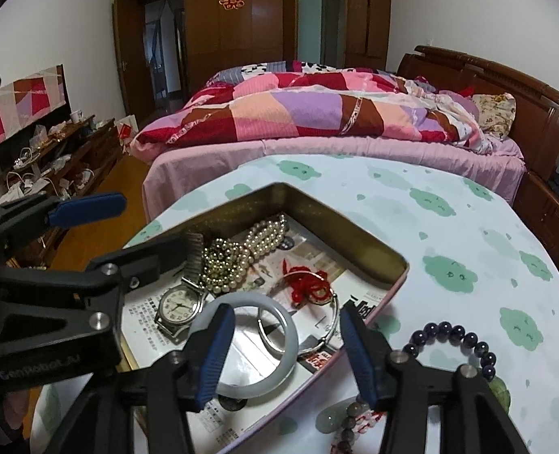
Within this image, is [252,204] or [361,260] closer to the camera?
[361,260]

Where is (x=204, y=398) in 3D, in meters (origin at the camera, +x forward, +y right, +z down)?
(0.063, -0.025, 0.054)

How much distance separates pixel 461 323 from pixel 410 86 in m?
1.668

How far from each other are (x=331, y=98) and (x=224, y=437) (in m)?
0.974

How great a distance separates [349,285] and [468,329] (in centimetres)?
12.0

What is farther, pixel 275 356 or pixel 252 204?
pixel 252 204

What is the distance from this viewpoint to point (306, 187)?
302mm

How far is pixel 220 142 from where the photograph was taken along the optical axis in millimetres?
775

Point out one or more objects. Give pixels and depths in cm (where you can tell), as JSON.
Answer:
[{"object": "cluttered low cabinet", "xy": [61, 152]}, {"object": "pearl necklace", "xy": [265, 233]}, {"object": "pale jade bangle", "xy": [247, 387]}, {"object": "grey bead bracelet", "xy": [346, 427]}, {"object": "dark bead bracelet", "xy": [459, 334]}, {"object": "patchwork quilt", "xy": [312, 111], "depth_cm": 79.9}]

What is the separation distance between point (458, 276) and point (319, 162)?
0.792ft

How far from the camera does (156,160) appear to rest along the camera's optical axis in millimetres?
777

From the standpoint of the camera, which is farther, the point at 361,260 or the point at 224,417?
the point at 361,260

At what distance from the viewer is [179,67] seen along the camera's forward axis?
12.178 feet

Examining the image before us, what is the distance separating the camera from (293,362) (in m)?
0.131

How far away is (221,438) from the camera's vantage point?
4.06 inches

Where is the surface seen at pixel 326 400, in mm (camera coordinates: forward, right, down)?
(128, 30, 110)

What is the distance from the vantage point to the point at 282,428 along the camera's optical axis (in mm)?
114

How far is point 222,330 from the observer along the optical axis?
0.318ft
